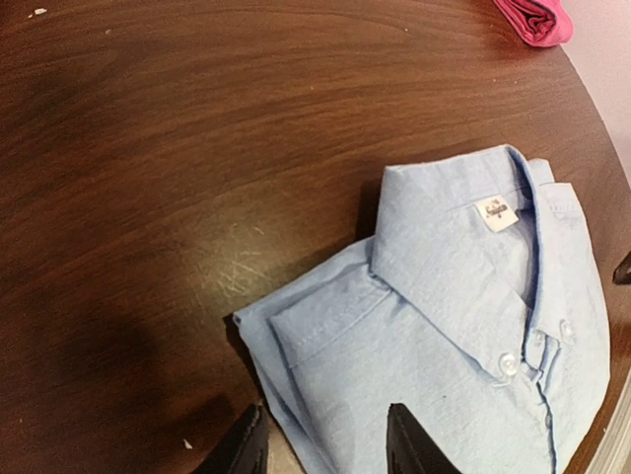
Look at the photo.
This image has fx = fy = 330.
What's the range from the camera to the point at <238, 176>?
Approximately 13.9 centimeters
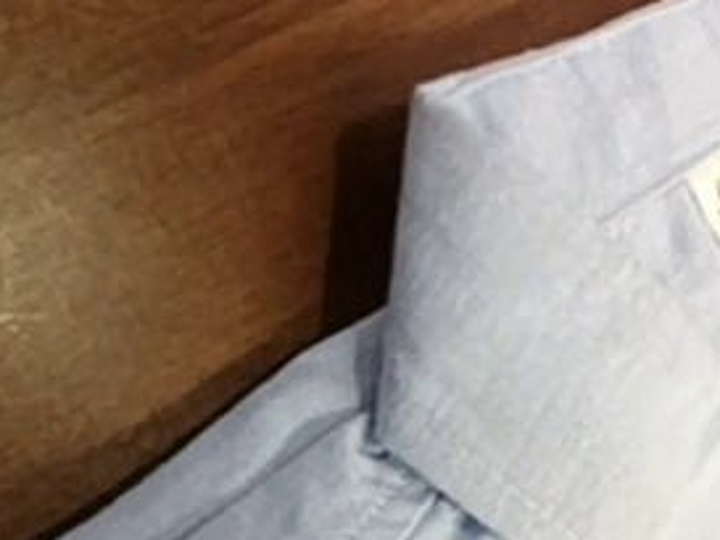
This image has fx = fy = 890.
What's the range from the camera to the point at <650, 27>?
Approximately 15.6 centimeters
